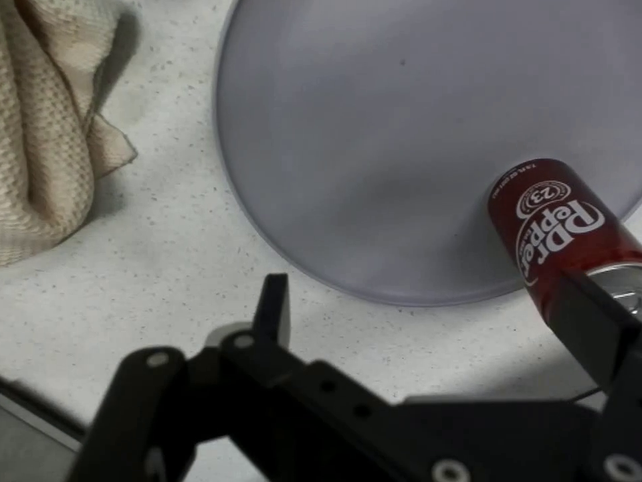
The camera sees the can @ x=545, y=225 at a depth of 0.249 m.
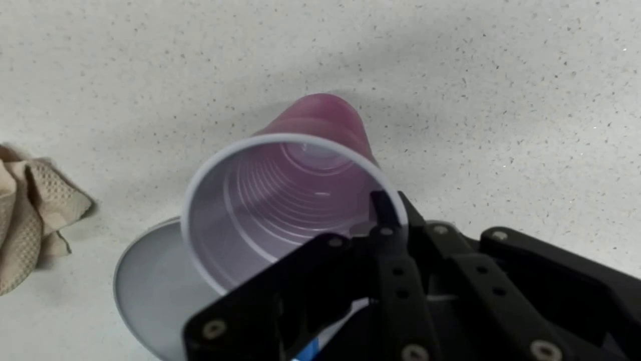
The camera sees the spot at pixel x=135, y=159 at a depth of 0.324 m.
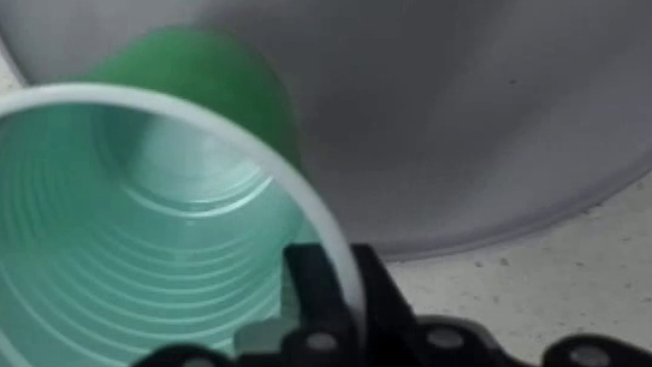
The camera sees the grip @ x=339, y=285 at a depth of 0.148 m.
